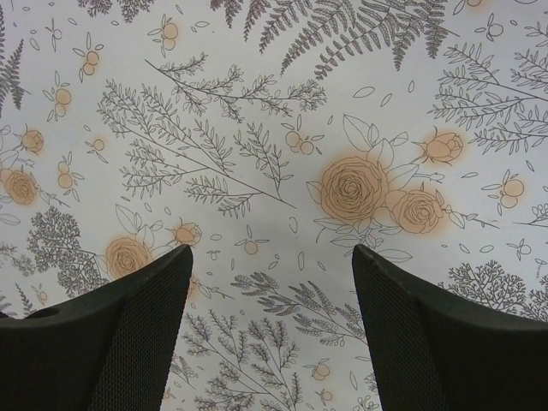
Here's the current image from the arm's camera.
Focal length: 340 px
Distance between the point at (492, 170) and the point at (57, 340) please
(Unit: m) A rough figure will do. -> 0.21 meters.
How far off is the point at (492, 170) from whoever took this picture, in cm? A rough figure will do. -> 19 centimeters.
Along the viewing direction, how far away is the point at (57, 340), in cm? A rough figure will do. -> 6 centimeters.
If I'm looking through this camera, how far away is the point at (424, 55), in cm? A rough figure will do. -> 19 centimeters.
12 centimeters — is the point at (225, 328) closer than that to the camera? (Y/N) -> N.
